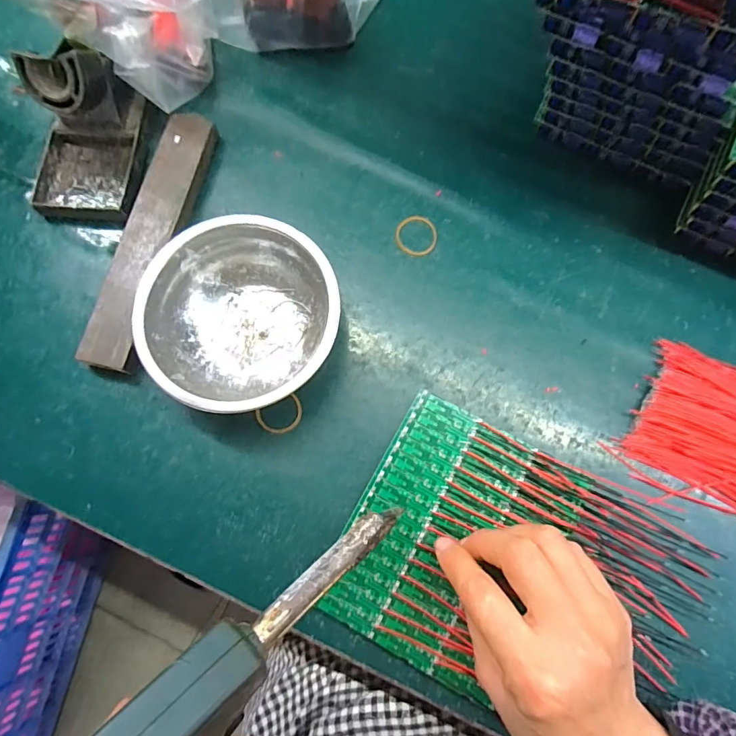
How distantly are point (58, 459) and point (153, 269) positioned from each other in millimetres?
143

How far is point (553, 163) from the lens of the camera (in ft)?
1.167

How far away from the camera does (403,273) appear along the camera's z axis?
0.342 m

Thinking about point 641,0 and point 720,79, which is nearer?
point 641,0

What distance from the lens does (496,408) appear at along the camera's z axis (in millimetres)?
314

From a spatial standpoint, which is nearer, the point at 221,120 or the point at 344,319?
the point at 344,319

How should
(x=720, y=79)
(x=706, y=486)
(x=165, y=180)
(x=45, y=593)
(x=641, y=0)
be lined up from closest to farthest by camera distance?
(x=641, y=0), (x=720, y=79), (x=706, y=486), (x=165, y=180), (x=45, y=593)

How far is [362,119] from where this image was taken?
0.374m

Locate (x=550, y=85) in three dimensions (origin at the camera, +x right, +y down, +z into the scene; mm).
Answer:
(128, -196, 327)

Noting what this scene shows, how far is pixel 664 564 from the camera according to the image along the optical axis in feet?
0.919

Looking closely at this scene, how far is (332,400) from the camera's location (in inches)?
12.73

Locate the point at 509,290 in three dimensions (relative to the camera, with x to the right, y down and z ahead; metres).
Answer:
(0.104, -0.056, 0.335)

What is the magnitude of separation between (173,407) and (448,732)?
0.308 metres

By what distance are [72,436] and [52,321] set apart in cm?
8.8

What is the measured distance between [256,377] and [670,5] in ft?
1.006

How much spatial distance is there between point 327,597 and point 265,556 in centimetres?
5.1

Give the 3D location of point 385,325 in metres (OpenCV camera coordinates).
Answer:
(0.014, -0.030, 0.334)

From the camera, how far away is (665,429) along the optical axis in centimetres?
29.5

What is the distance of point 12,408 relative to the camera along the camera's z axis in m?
0.329

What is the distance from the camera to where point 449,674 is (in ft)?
0.854

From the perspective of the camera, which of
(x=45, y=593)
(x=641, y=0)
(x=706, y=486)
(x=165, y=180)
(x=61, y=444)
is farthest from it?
(x=45, y=593)

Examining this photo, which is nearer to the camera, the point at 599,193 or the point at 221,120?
the point at 599,193

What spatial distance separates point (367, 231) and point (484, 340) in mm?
119
